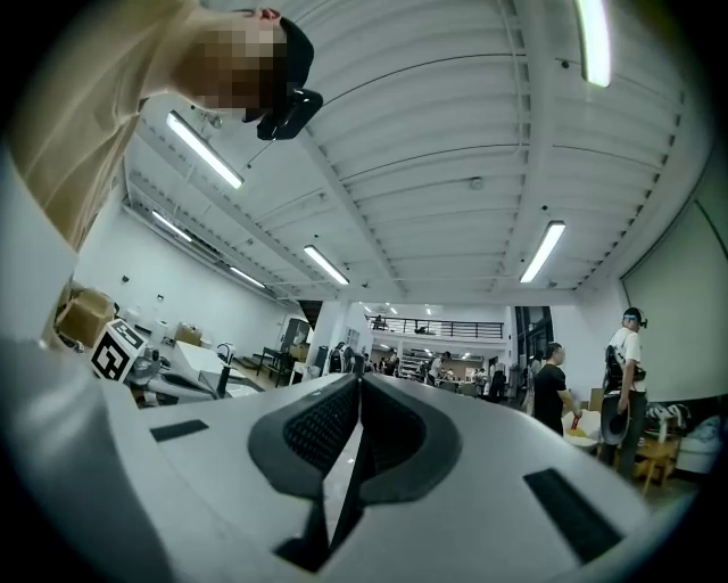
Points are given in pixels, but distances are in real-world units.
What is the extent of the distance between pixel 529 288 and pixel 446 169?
9.757 ft

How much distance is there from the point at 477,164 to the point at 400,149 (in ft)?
2.281

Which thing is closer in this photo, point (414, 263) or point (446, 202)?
point (446, 202)

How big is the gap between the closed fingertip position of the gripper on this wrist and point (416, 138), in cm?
170.7

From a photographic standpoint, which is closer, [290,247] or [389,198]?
[389,198]

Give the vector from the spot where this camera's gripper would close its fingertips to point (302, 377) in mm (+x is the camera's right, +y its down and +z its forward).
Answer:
(-1491, 2017, 3389)

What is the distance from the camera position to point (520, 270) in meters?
2.246

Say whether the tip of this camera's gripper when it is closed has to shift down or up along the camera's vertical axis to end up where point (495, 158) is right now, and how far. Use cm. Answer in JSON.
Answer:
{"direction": "up", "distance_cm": 115.1}

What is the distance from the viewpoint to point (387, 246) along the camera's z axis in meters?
2.612

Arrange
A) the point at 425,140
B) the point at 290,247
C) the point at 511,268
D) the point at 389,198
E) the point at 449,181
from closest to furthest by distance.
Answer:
the point at 425,140
the point at 449,181
the point at 389,198
the point at 511,268
the point at 290,247

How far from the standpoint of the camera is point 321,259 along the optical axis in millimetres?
2686

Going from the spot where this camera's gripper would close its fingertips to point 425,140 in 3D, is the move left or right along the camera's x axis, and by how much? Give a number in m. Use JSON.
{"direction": "right", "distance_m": 0.484}

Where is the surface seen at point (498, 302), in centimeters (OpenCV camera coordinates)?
(258.7, 33.7, 297.9)

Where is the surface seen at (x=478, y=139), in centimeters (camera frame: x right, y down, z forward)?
(88.8, -118.4, 101.5)

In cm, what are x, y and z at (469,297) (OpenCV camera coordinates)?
(207.2, 25.5, 328.9)

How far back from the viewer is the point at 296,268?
3480 millimetres

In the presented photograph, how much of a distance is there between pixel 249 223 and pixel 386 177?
2.399 meters

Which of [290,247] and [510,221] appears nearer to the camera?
[510,221]

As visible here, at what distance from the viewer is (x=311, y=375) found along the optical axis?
11.436 feet

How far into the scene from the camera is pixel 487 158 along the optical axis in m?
1.129

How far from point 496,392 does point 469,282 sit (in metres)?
2.933

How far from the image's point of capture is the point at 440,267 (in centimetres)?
276.9

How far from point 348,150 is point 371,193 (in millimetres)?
516

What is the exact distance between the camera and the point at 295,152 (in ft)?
4.725

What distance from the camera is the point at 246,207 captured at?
7.566ft

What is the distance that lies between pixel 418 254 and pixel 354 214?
1192 mm

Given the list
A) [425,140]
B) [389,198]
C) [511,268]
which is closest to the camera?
[425,140]
